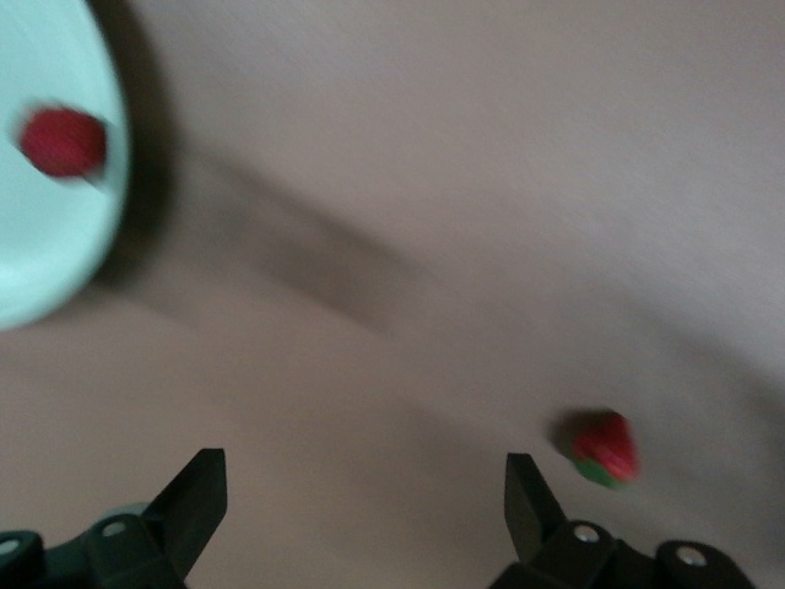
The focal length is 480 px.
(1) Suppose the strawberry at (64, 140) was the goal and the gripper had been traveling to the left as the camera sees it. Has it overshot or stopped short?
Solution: stopped short
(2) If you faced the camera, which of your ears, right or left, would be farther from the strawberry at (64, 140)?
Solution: left
